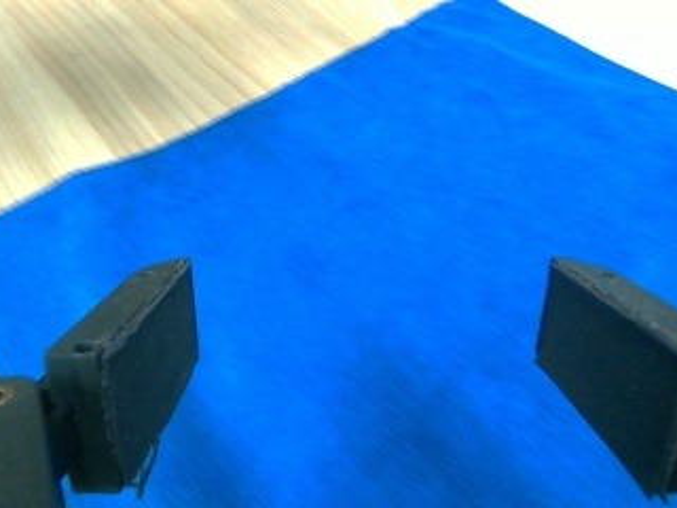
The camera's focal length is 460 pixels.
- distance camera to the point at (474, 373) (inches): 6
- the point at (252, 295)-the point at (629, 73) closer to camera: point at (252, 295)
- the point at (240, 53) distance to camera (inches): 9
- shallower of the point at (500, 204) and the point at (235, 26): point at (500, 204)
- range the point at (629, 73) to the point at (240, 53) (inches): 8
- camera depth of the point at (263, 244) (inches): 7
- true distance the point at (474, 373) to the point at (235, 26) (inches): 9
